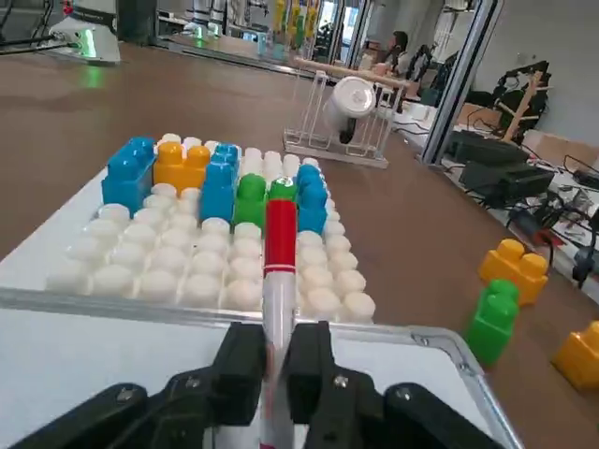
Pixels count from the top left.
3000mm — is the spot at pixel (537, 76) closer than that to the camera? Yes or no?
yes

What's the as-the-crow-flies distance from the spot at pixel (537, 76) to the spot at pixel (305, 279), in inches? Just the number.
58.1

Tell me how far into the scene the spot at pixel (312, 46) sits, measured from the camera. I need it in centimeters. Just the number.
272.7

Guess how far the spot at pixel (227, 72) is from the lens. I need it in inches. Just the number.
61.3

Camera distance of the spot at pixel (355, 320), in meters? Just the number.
0.285

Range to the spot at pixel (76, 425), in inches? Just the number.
3.2

